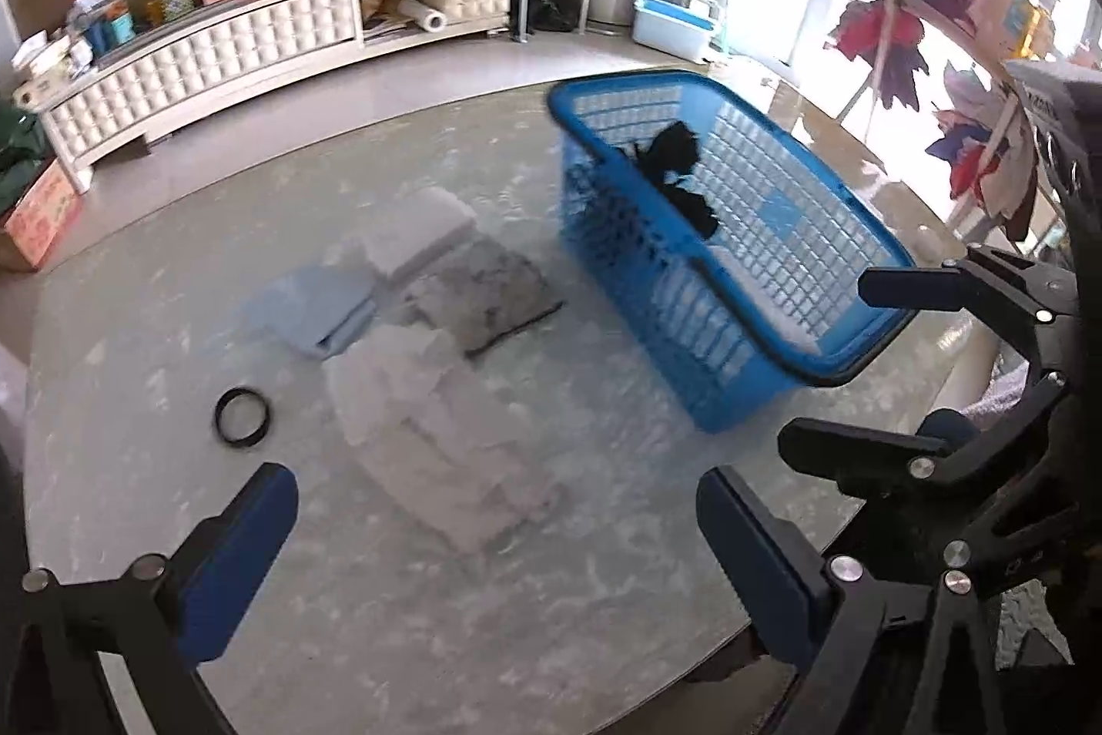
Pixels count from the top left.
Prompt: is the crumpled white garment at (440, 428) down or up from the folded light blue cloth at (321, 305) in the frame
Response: Down

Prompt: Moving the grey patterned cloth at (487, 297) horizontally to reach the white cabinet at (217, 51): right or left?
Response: Left

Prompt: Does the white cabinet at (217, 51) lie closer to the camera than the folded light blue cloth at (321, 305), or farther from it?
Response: Farther

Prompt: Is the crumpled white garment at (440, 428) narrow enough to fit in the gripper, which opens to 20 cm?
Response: Yep

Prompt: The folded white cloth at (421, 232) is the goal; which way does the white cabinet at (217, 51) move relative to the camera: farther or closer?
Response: Closer

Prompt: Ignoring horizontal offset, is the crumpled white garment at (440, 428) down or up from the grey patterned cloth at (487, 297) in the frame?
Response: Down

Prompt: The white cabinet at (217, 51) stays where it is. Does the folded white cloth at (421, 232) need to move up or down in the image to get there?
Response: Up

